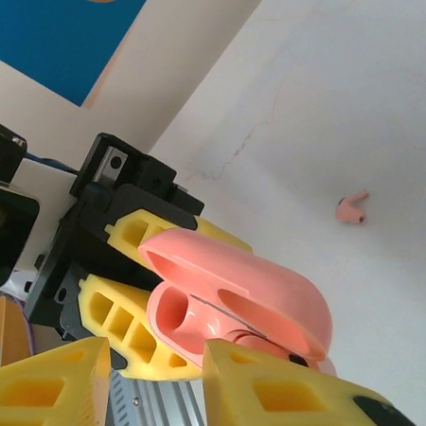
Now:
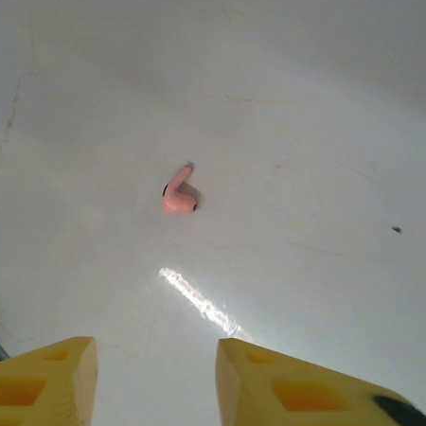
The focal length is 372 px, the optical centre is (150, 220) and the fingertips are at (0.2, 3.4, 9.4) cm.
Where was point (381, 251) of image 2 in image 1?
out of view
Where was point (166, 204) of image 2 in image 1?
[338, 211]
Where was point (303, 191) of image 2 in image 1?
out of view
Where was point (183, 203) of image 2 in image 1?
[352, 213]
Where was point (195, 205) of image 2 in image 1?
[362, 218]
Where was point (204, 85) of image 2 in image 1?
[397, 137]
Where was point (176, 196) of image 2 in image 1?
[348, 208]
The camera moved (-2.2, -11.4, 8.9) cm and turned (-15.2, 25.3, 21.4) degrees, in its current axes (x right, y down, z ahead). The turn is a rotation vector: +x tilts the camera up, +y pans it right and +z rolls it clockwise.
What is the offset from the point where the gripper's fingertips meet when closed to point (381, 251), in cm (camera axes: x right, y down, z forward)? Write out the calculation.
Match in image 1: out of view, so can't triangulate
Estimated depth ≈ 18.7 cm
Right of the camera = (x − centre x) × depth ÷ focal length = (381 − 150) × 18.7 ÷ 372 = 11.6 cm
Down from the camera = (y − centre y) × depth ÷ focal length = (251 − 220) × 18.7 ÷ 372 = 1.6 cm
Offset = (right, down, depth) − fingertips = (11.6, 1.6, 18.7) − (0.2, 3.4, 9.4) = (11.4, -1.8, 9.3) cm
Would the fingertips close on that exact spot? no
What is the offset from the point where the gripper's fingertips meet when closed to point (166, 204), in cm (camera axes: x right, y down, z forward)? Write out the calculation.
Match in image 1: (338, 211)
Lens distortion: small
With the camera's turn undone = (338, 211) rotated by (15.2, -25.3, -21.4) degrees = (135, 80)
Shift in y = 80 − 204 = -124 px
Pixels from centre = 80 − 220 = -140 px
Depth = (focal length × move down − pixels from centre × move ahead) ÷ shift = (372 × (-11.4) − (-140) × 8.9) ÷ (-124) = (-4240.8 − (-1246)) ÷ (-124) = -2994.8 ÷ (-124) = 24.2 cm
Right of the camera = (x − centre x) × depth ÷ focal length = (166 − 150) × 24.2 ÷ 372 = 1.0 cm
Down from the camera = (y − centre y) × depth ÷ focal length = (204 − 220) × 24.2 ÷ 372 = -1.0 cm
Offset = (right, down, depth) − fingertips = (1.0, -1.0, 24.2) − (0.2, 3.4, 9.4) = (0.8, -4.4, 14.8) cm
Would the fingertips close on that exact spot? no
